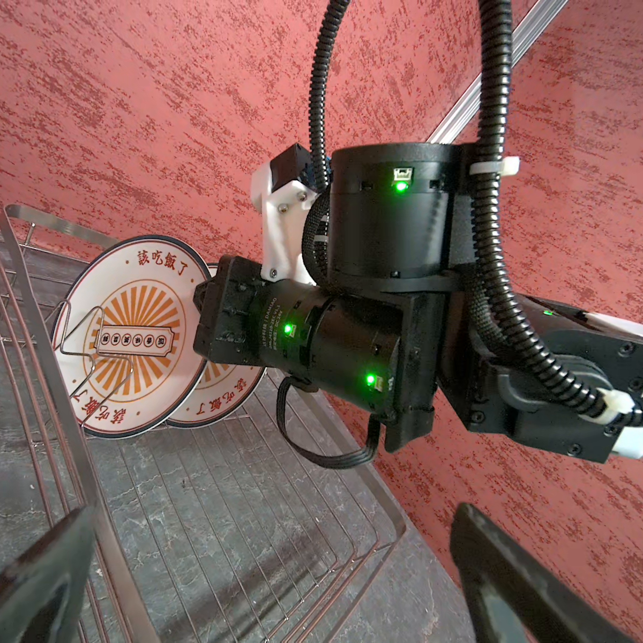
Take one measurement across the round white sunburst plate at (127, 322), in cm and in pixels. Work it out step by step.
Actual span: about 18.5 cm
Edge pixels: (123, 437), (134, 238)
Span in pixels = sqrt((134 - 123)^2 + (437 - 238)^2) = 199 px
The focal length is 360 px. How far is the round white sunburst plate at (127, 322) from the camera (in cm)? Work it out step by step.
Depth = focal length * actual span / span in pixels = 360 * 18.5 / 199 = 33.5 cm
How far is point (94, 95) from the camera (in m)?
0.457
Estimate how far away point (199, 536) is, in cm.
34.5
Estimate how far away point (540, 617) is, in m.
0.064
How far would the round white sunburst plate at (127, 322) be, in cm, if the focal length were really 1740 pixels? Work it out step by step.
Depth = focal length * actual span / span in pixels = 1740 * 18.5 / 199 = 161.8 cm
